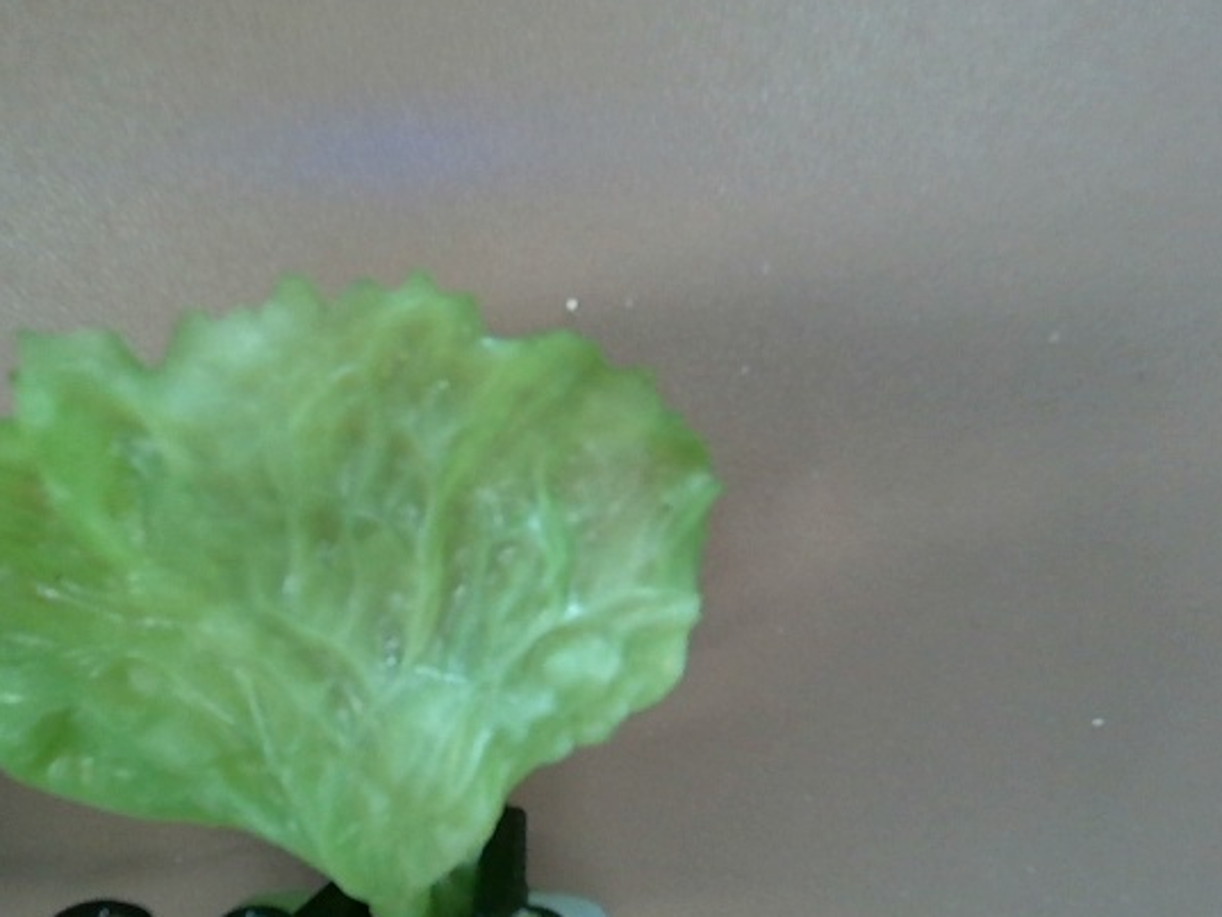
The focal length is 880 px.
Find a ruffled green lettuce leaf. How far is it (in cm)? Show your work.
Pixel: (306, 654)
Opposite edges: (138, 816), (482, 326)
Span in the image = √((482 - 138)² + (816 - 326)²) = 599 px
Real span ≈ 8.3 cm
Depth = focal length × real span / span in the image = 880 × 8.3 / 599 = 12.2 cm
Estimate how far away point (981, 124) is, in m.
0.14
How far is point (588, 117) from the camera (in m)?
0.13
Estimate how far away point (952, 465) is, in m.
0.15
